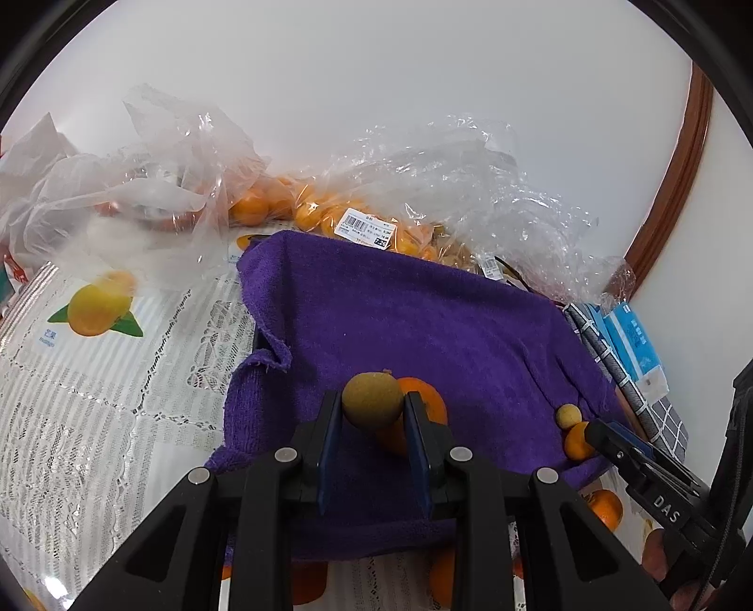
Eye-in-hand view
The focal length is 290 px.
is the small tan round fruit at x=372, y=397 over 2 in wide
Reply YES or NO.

NO

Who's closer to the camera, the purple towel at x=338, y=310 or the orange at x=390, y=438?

That would be the orange.

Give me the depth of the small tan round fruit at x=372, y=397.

It's 4.4 in away.

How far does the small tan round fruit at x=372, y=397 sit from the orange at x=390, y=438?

I get 1.4 in.

